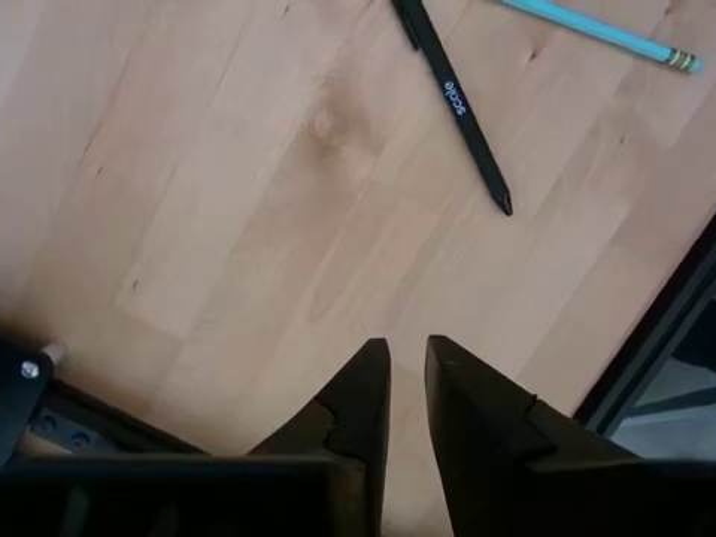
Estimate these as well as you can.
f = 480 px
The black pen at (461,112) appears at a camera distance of 0.262 metres.
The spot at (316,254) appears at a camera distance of 0.280 metres.
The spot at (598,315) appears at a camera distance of 0.298 metres.
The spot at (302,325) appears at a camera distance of 0.288 metres.
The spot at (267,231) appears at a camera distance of 0.276 metres.
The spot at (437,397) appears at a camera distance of 0.087 metres.
